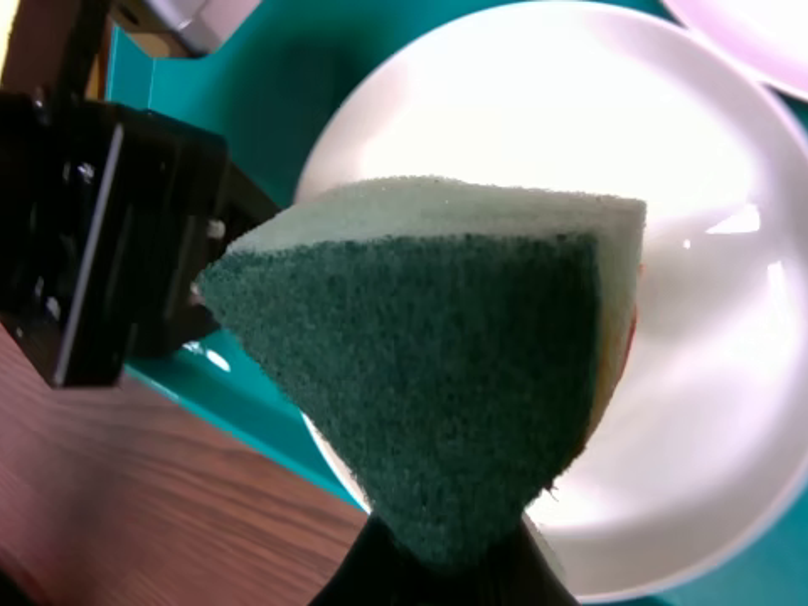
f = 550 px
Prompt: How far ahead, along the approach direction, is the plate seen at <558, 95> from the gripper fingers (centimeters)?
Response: 11.9

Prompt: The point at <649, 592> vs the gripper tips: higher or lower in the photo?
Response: lower

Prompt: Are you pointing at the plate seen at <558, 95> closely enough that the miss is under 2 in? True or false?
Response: false

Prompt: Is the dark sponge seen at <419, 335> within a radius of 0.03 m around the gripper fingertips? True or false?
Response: false

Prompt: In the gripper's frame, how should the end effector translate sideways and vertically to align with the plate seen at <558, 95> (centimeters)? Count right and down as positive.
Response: (3.7, -5.8)

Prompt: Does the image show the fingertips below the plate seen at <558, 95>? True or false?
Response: true

